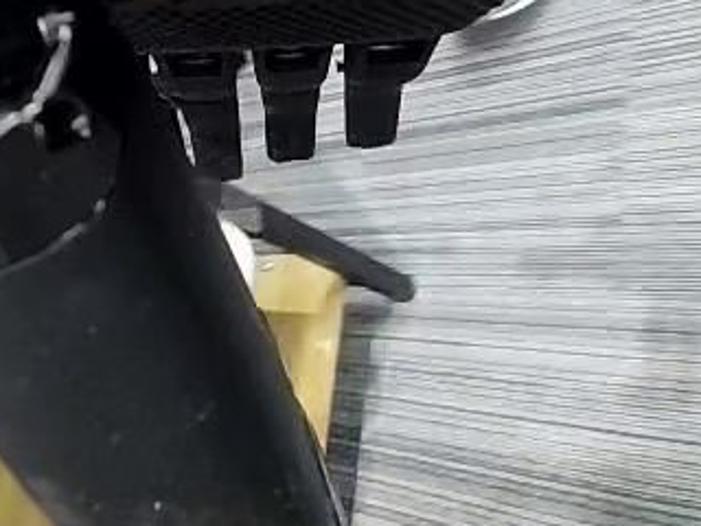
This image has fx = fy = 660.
From the camera's viewpoint, is point 437,428 closer in than point 29,82? Return JSON.
Answer:
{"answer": false}
Is it the case that point 651,275 lies farther from the camera than point 93,196? Return JSON.
Answer:
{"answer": true}
How far off is point 79,481 from whoever took this picture, in centimeters? No need to be exact. Return JSON.
Answer:
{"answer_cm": 8}
Looking at this photo, what's the depth of point 104,465, in centimeters? No need to be exact. Return JSON.
Answer:
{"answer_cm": 8}
